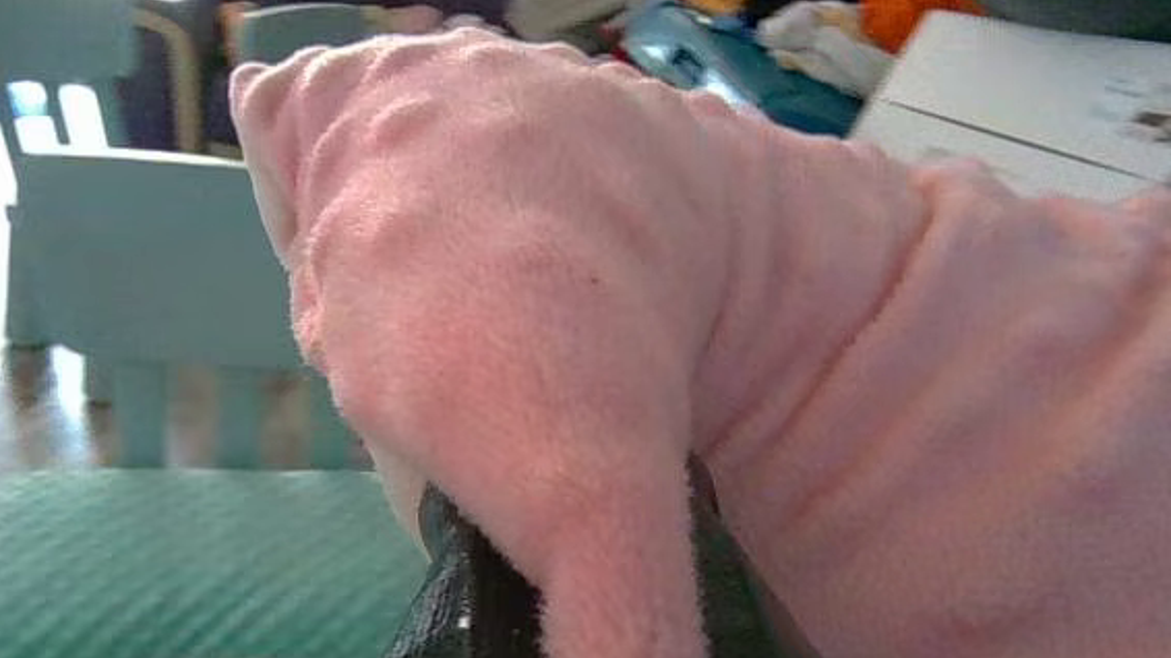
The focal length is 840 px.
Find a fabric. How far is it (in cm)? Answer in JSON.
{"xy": [814, 38], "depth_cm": 98.7}
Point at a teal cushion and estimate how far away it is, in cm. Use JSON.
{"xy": [102, 570], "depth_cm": 60.4}
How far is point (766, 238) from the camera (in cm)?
11.0
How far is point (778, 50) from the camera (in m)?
1.014
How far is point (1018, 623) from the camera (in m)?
0.090
